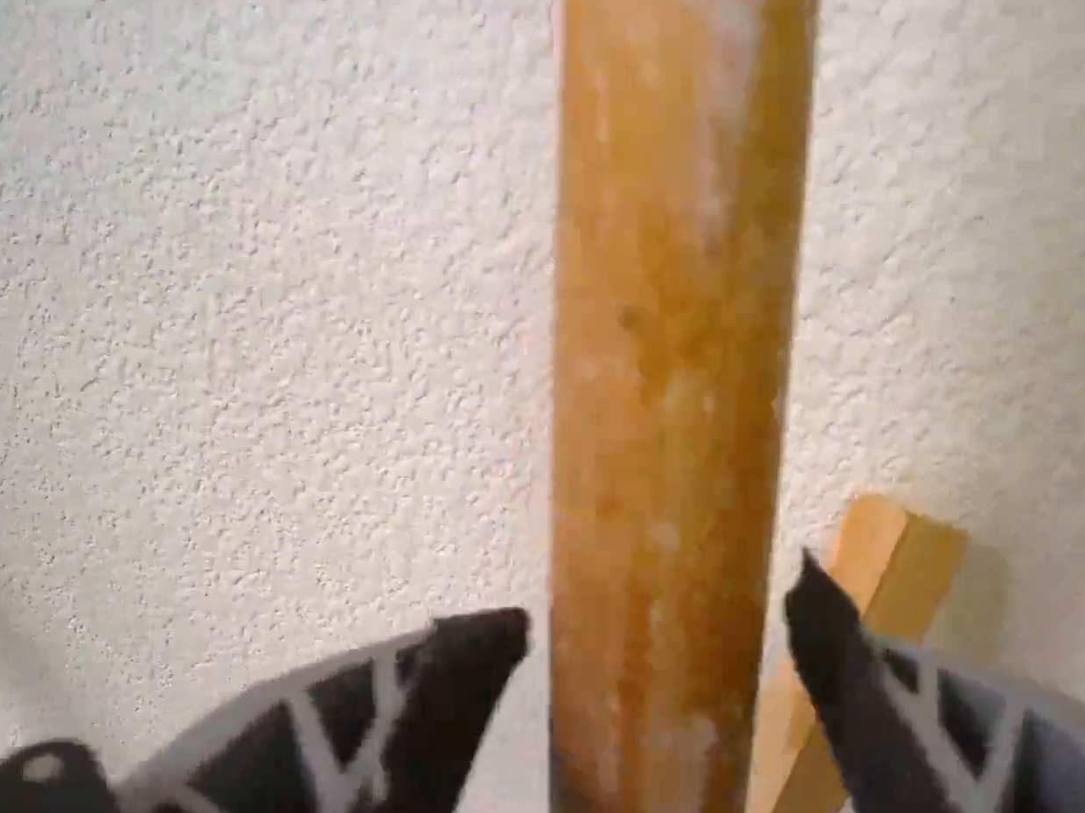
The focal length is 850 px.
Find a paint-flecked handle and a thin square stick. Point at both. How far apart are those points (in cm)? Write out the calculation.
Paint-flecked handle: at (671, 271), depth ≈ 7.7 cm
Thin square stick: at (893, 563), depth ≈ 17.4 cm
Offset in the image plane ≈ 6.7 cm
Depth offset = 17.4 − 7.7 = 9.7 cm
Total distance = √(offset in the image plane² + depth offset²) = √(6.7² + 9.7²) = 11.8 cm
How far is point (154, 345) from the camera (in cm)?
20.3
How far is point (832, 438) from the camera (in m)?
0.187
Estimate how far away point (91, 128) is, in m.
0.178
